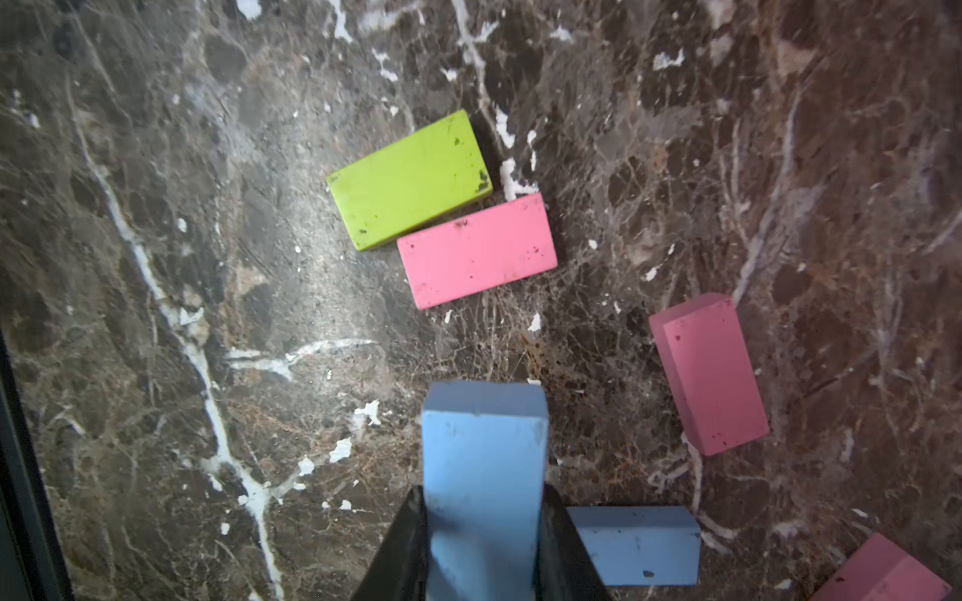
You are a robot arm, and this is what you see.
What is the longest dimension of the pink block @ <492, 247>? 0.059 m
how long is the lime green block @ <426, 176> 0.059 m
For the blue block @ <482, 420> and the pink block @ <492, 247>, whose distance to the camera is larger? the pink block
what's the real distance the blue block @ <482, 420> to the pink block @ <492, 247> 0.075 m
